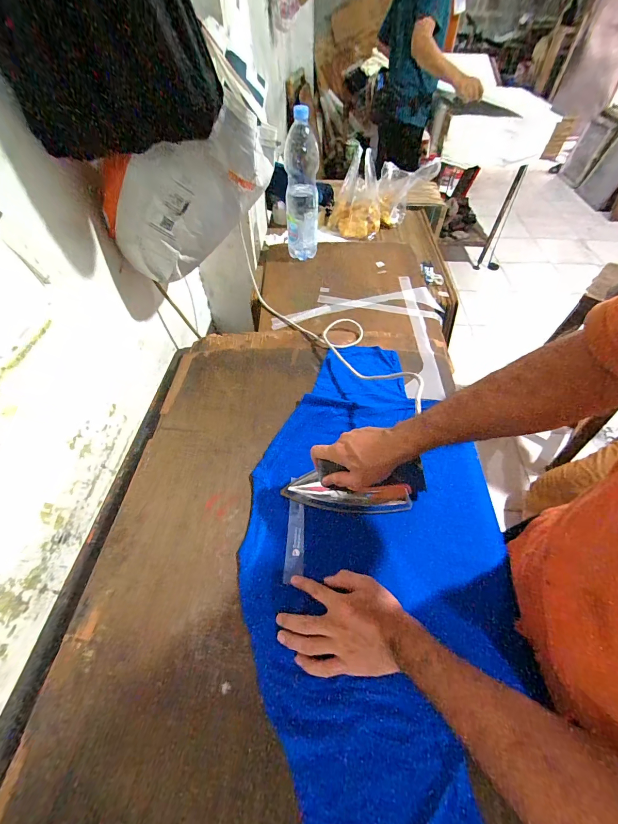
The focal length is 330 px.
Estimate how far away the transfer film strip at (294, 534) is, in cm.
53.2
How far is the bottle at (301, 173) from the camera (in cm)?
89.9
